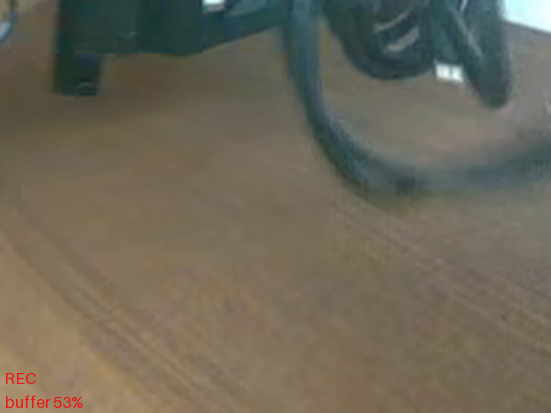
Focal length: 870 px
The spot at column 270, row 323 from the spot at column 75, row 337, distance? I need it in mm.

136

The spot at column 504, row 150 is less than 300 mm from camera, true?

No

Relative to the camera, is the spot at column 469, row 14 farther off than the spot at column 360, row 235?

No

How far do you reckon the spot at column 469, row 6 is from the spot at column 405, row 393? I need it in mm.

295

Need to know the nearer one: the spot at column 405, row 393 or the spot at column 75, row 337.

spot at column 405, row 393

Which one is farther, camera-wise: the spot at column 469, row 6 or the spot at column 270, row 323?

spot at column 270, row 323

